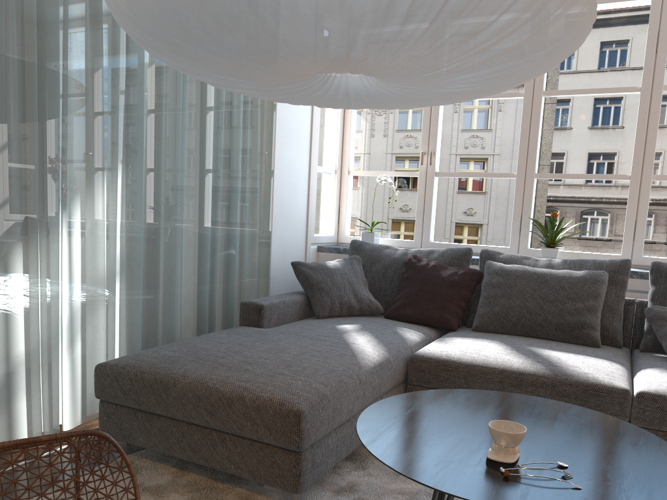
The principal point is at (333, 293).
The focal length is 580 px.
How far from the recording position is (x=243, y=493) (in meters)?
2.12

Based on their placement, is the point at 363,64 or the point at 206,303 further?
the point at 206,303

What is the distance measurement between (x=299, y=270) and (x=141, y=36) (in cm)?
195

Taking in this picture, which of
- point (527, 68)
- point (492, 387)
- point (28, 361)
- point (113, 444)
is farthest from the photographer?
point (492, 387)

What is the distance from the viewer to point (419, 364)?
2.71 meters

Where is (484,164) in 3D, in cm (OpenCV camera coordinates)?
(1534, -1312, 5859)

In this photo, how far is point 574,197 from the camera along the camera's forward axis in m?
54.9

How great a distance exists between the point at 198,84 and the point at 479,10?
6.42 ft

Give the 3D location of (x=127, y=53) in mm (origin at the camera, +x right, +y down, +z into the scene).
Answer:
(-899, -1049, 2521)

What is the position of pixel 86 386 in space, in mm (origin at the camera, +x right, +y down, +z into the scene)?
(-1077, 407, 2515)

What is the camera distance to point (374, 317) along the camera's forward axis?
11.4 ft

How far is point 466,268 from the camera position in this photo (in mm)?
3395

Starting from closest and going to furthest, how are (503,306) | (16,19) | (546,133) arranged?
(16,19)
(503,306)
(546,133)

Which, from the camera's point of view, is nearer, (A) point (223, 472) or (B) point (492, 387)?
(A) point (223, 472)

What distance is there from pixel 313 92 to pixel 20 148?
1.11 metres

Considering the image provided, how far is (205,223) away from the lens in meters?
3.11

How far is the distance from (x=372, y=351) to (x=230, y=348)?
0.63m

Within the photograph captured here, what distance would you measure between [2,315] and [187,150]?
1225 millimetres

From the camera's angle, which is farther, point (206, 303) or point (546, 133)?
point (546, 133)

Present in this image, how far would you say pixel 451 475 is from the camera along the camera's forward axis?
1.29 m

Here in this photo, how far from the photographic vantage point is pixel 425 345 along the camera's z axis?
120 inches

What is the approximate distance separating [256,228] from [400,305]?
3.27ft

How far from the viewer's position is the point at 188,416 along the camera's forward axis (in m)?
2.09
